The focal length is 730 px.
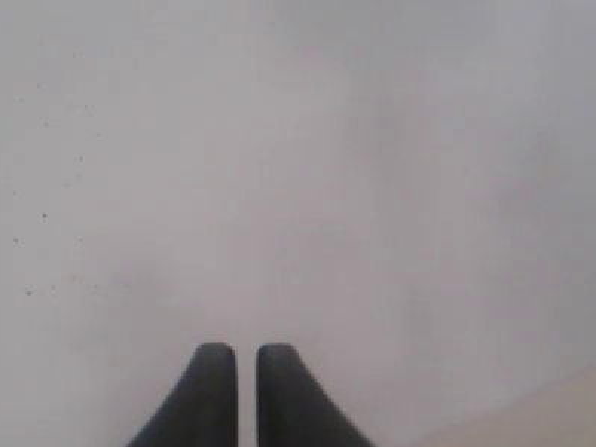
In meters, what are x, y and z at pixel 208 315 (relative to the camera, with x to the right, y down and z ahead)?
(-0.087, 0.090, 0.710)

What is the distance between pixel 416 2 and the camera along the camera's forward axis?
0.81m

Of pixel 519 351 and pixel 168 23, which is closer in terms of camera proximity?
pixel 168 23

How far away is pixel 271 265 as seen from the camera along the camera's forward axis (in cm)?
73.9

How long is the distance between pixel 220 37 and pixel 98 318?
29.3 centimetres

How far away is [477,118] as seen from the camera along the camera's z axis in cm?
85.5

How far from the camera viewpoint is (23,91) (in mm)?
629

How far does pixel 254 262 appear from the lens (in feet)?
2.40

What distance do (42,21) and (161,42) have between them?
10.8 cm

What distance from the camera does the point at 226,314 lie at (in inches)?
28.30

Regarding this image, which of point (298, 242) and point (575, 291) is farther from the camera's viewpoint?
point (575, 291)

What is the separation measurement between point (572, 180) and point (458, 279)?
20.4 cm

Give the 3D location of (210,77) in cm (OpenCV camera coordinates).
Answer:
(-8.5, -14.1, 70.5)

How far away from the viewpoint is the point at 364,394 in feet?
2.64

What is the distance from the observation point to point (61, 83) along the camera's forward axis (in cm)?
64.3

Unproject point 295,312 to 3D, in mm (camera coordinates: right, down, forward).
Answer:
(-3, 92, 755)

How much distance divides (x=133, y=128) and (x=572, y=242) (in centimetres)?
56.7

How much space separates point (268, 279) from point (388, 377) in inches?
7.53

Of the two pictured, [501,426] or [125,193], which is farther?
[501,426]

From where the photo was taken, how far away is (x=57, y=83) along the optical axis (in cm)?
64.2

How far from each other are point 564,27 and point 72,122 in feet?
1.97
